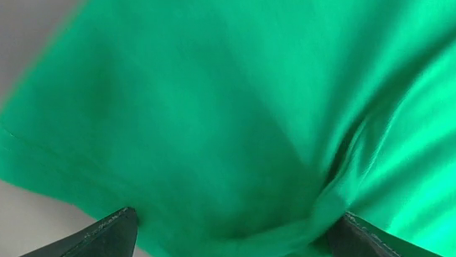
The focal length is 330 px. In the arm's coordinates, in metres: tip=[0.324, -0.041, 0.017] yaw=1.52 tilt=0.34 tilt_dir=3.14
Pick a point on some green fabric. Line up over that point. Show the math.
Green fabric: at (246, 107)
Spot straight below the gripper: (231, 213)
Gap right in the image ≈ 0.007 m
Gap up in the image ≈ 0.049 m
Image right, in the arm's axes = (cos(yaw), sin(yaw)) = (cos(1.52), sin(1.52)) = (0.051, 0.999)
Image up, in the arm's axes = (-sin(yaw), cos(yaw)) = (-0.999, 0.051)
Move = gap right * image right + gap up * image up = 0.007 * (0.051, 0.999) + 0.049 * (-0.999, 0.051) = (-0.049, 0.009) m
Goal = tip + move = (0.324, -0.041) + (-0.049, 0.009) = (0.275, -0.032) m
Distance to move = sqrt((-0.049)^2 + 0.009^2) = 0.050 m
Lined up before the move (within 0.02 m)? 0.050 >= 0.02, so no
